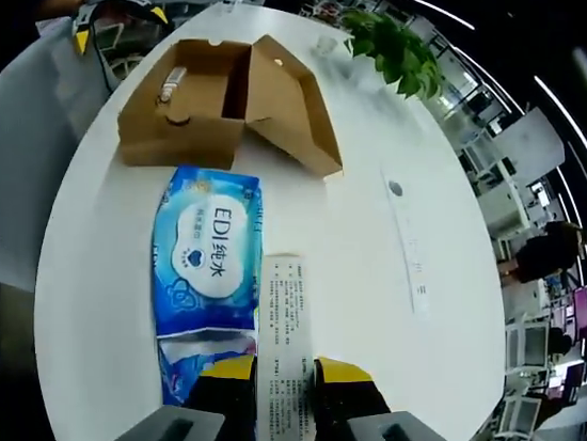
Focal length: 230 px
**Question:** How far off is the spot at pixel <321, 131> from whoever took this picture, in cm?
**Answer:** Around 37.3 centimeters.

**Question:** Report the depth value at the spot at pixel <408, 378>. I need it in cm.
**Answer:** Around 26.4 centimeters.

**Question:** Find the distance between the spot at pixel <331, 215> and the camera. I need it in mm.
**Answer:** Around 337 millimeters.

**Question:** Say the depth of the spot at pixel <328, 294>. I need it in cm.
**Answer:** Around 27.7 centimeters.

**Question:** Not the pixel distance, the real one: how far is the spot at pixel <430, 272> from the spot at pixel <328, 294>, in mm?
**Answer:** Around 253 millimeters.

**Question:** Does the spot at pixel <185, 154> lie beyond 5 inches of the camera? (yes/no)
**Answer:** Yes.

